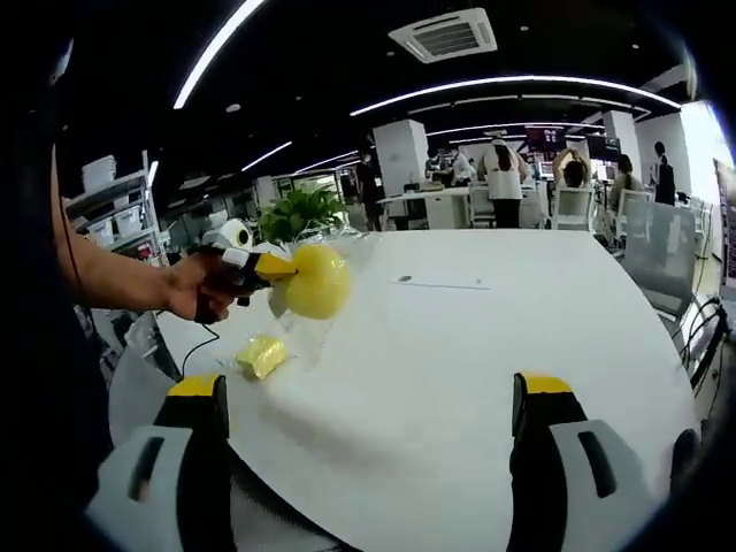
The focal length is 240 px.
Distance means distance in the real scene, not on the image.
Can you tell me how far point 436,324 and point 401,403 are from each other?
0.21 metres

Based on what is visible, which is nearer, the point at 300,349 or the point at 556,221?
the point at 300,349

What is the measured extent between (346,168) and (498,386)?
6.01m

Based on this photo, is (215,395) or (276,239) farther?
(276,239)

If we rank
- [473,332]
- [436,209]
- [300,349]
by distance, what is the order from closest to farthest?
1. [473,332]
2. [300,349]
3. [436,209]

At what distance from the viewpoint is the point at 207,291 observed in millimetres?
276

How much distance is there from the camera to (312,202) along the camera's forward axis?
889 millimetres

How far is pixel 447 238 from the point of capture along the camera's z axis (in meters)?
1.07

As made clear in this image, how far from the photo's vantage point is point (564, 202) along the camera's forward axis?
1601 millimetres

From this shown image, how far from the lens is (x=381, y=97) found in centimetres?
345.9

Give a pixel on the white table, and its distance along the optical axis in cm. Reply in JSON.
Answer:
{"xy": [483, 345], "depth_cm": 37.7}

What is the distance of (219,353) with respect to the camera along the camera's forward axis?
1.592ft

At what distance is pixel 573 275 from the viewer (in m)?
0.51

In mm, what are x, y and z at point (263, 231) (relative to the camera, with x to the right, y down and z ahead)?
(-432, -166, 912)

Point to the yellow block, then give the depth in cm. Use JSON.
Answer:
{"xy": [263, 358], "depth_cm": 40.2}

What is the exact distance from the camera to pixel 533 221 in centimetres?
258.9

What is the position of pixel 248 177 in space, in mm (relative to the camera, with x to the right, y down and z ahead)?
(-3246, -2542, 5567)

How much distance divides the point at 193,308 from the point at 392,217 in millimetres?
4605

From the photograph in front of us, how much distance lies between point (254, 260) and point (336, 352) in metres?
0.26
